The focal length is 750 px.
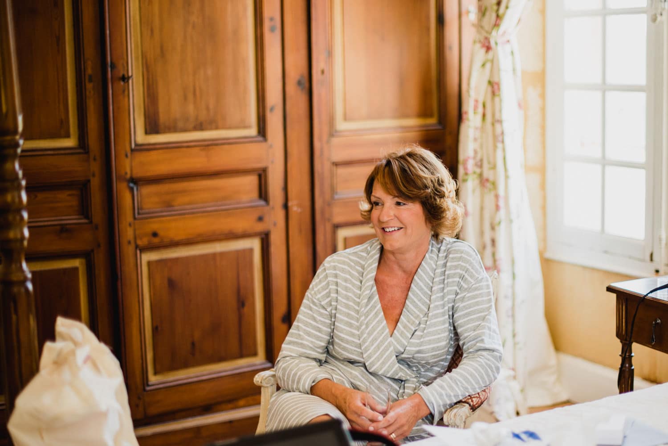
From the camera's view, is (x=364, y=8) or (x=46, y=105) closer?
(x=46, y=105)

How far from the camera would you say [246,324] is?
321cm

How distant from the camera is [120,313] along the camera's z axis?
2934 mm

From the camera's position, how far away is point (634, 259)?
321 cm

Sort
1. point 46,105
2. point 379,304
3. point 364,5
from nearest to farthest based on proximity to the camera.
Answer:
1. point 379,304
2. point 46,105
3. point 364,5

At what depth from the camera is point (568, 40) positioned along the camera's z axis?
3479 millimetres

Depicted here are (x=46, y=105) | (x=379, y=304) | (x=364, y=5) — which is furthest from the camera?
(x=364, y=5)

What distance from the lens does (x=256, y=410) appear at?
323 cm

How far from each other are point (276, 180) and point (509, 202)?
103 centimetres

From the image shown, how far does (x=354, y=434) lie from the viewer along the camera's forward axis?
1471 millimetres

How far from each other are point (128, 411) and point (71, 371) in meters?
0.16

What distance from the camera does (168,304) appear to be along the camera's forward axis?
9.98 ft

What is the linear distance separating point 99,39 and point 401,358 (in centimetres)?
167

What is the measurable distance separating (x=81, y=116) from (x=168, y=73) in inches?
14.8

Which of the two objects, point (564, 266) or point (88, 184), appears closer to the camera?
point (88, 184)

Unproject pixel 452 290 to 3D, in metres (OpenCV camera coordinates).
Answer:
(0.34, 0.19, 2.17)

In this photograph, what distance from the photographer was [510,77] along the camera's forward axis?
336cm

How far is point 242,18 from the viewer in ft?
10.0

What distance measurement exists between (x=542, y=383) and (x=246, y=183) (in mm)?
1663

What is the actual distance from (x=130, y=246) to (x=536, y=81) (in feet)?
6.62

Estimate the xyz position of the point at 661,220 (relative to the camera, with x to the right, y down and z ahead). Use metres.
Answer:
(1.33, -0.01, 3.06)

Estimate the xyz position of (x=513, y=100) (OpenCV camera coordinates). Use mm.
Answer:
(805, -546, 3377)
